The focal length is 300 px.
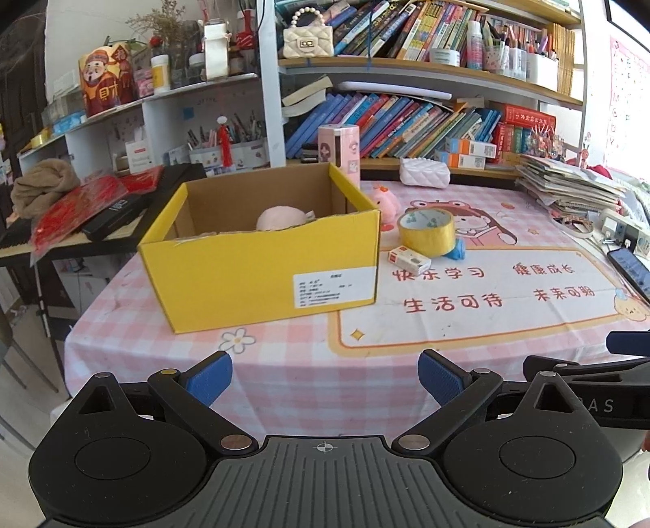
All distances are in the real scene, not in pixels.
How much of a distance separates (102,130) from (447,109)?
1.27 m

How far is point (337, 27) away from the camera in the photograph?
1.912 feet

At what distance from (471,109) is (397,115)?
0.758 feet

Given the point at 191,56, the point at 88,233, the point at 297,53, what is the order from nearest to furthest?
the point at 88,233
the point at 297,53
the point at 191,56

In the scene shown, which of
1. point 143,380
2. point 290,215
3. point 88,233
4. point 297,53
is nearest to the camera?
point 143,380

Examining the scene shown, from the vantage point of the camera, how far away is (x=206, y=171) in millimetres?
841

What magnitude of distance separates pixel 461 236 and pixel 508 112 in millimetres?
580

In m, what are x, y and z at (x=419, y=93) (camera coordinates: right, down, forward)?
(0.249, -0.503, 0.677)

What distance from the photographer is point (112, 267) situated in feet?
3.26

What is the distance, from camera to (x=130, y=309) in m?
0.35

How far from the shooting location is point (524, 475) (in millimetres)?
42

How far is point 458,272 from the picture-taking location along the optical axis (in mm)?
399

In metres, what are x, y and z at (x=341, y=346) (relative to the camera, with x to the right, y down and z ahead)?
(0.015, 0.066, 0.299)

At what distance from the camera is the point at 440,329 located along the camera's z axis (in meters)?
0.31

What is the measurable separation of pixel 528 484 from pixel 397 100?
866 millimetres

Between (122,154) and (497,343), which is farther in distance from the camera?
(122,154)

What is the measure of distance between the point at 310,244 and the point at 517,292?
0.949 feet

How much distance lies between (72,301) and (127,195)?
98.5cm

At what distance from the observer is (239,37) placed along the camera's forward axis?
0.62 metres

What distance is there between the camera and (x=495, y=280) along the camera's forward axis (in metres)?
0.38

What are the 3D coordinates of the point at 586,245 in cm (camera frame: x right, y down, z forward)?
(54.6, -7.2, 46.2)

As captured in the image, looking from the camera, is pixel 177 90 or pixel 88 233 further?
pixel 177 90
